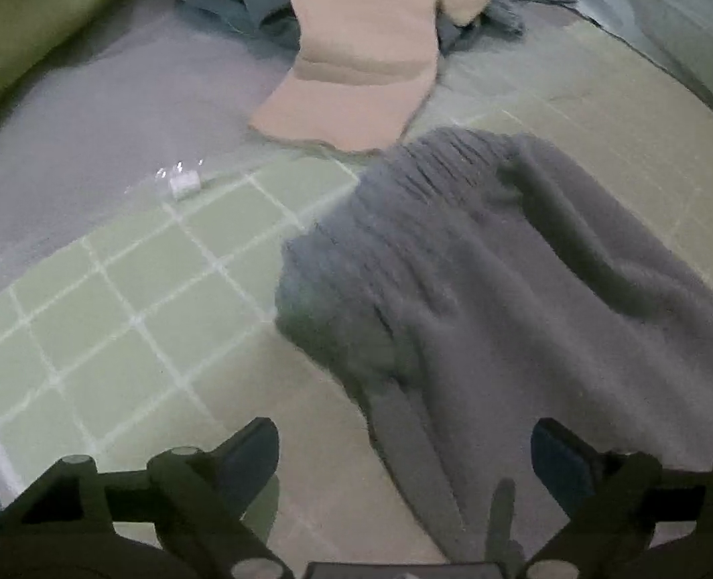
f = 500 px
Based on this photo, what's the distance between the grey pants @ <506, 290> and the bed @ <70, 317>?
19.8cm or so.
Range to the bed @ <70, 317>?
It's roughly 20.7cm from the lens.
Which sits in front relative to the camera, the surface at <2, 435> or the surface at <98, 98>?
The surface at <2, 435> sits closer.
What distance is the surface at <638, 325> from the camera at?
Somewhere near 22.1cm.
